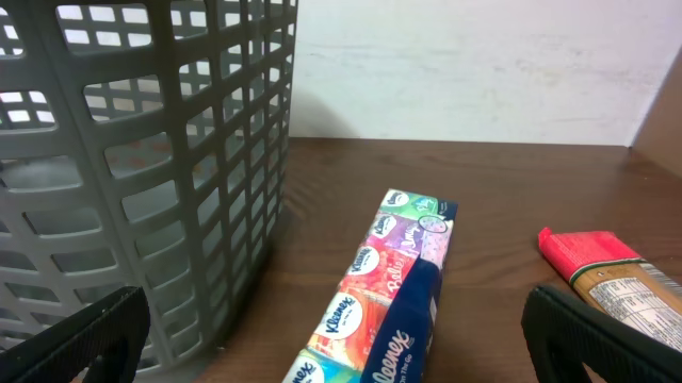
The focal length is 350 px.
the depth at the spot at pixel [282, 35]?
25 cm
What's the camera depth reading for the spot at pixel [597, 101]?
60 cm
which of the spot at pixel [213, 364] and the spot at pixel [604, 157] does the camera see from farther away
the spot at pixel [604, 157]
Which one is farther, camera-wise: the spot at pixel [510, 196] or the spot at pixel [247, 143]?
the spot at pixel [510, 196]
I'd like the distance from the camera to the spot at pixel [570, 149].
62 cm
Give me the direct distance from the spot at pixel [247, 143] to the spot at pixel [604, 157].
64 cm
